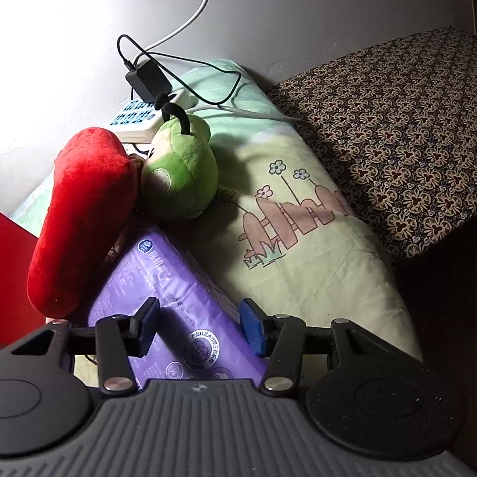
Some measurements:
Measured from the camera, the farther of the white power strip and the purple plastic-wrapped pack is the white power strip.
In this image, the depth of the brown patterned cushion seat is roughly 33.5 centimetres.
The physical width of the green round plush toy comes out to 6.9 centimetres.
